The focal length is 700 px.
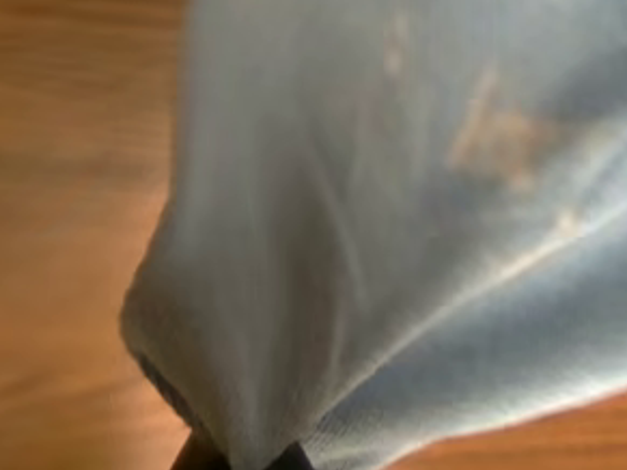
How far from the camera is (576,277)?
202 millimetres

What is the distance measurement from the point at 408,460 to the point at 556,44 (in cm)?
19.5

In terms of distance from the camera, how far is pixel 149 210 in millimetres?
199

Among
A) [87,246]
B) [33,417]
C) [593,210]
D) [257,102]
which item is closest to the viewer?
[257,102]

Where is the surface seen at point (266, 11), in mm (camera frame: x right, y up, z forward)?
(-10, 46, 144)

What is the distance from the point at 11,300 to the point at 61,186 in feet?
0.164

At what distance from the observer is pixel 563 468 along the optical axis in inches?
12.26

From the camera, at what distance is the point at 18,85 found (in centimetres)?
16.9

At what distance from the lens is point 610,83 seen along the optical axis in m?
0.160

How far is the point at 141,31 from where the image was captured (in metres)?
0.165

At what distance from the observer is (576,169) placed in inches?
6.85

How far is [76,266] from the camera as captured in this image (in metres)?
0.210

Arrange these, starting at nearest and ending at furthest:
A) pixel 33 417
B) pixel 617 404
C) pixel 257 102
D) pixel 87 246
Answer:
pixel 257 102, pixel 87 246, pixel 33 417, pixel 617 404

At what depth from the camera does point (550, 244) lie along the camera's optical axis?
0.624 feet

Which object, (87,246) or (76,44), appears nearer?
(76,44)

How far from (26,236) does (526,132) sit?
5.51 inches

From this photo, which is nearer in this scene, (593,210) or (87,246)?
(593,210)

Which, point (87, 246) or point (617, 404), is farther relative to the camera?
point (617, 404)

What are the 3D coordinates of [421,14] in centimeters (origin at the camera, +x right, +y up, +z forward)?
(2.2, 4.6, 14.8)

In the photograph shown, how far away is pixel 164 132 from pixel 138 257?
45mm

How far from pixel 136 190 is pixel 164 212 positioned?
13mm

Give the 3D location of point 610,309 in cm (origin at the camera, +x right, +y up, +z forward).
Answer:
(8.7, -2.2, 21.5)

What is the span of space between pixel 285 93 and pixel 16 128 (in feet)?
0.247
